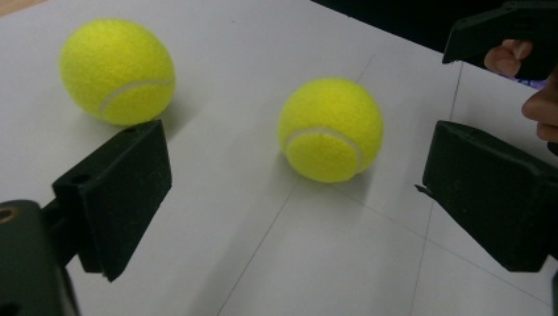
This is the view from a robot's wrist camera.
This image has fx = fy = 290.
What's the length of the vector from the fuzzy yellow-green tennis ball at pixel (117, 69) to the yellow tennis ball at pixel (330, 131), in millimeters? Roughly 125mm in a straight line.
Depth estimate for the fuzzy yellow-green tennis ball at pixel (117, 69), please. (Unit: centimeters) The camera is 16.0cm from the fuzzy yellow-green tennis ball at pixel (117, 69).
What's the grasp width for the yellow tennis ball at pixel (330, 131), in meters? Somewhere near 0.062m.
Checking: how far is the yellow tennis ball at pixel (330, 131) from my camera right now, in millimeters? The camera is 156mm from the yellow tennis ball at pixel (330, 131).
